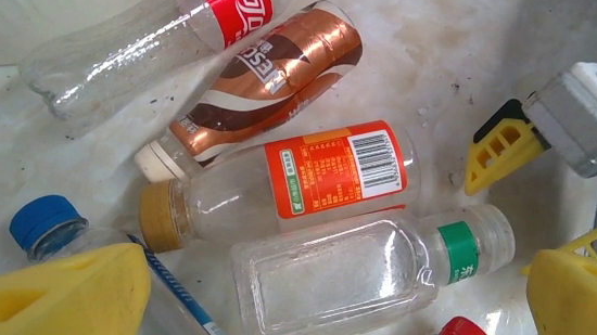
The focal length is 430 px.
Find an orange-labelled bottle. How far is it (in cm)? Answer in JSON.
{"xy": [327, 180], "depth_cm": 23.6}
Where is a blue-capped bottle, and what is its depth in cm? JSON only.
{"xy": [45, 227], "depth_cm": 22.2}
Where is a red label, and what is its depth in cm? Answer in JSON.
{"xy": [217, 1], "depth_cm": 29.0}
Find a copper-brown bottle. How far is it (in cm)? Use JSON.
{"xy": [278, 79], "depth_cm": 26.8}
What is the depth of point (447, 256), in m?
0.235
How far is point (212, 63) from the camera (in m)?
0.333
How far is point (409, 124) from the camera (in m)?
0.327
